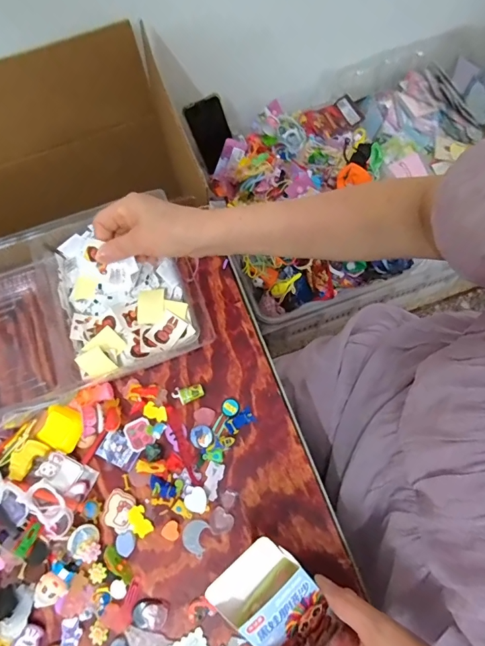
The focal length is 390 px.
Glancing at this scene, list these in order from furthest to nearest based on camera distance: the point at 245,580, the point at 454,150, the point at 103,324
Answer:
the point at 454,150
the point at 103,324
the point at 245,580

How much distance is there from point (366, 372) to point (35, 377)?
400mm

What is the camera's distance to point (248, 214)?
36.3 cm

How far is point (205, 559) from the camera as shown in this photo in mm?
394

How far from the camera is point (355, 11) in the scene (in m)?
1.01

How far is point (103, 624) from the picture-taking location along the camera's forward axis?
0.38m

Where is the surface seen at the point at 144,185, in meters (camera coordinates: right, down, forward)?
(-0.217, -0.306, 0.875)

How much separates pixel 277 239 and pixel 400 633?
0.34 meters

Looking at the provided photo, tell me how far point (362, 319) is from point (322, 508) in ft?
0.92

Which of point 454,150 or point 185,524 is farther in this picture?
point 454,150

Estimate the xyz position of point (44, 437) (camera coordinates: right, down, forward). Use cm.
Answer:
(-20.8, 12.1, 41.6)

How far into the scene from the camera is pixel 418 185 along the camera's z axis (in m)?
0.37

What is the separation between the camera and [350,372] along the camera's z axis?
1.683 ft

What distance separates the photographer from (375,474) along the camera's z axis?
0.40 meters

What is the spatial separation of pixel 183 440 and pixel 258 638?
0.19 meters

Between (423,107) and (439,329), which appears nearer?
(439,329)

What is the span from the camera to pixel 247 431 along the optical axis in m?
0.44

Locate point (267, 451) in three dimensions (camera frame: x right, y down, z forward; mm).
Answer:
(27, 139, 428)

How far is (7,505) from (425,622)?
1.341 feet

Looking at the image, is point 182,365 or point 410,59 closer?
point 182,365

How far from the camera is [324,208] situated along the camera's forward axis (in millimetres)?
370

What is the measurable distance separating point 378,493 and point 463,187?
0.29 metres

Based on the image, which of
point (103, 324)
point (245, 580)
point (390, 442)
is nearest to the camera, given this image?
point (245, 580)
